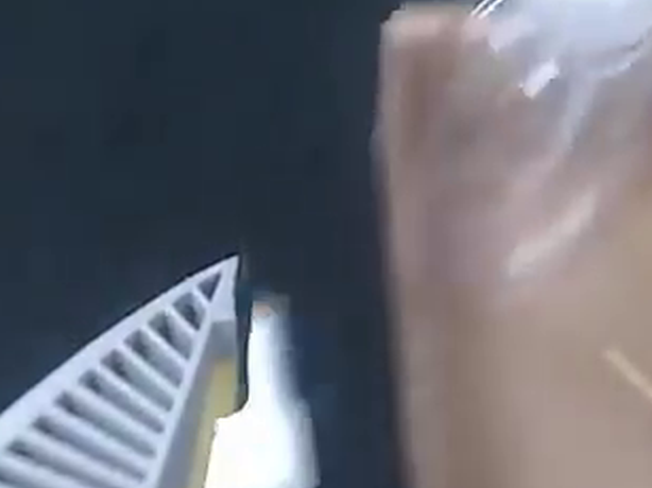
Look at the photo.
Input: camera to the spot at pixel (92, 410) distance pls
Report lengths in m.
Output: Looks like 0.101 meters.
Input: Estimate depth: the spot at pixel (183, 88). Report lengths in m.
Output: 0.248 meters.
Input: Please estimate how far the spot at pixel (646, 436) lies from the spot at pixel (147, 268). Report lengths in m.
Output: Around 0.119 meters.
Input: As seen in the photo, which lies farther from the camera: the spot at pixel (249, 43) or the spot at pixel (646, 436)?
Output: The spot at pixel (249, 43) is further.
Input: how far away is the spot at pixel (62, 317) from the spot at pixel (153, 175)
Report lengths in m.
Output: I'd say 0.040 meters.
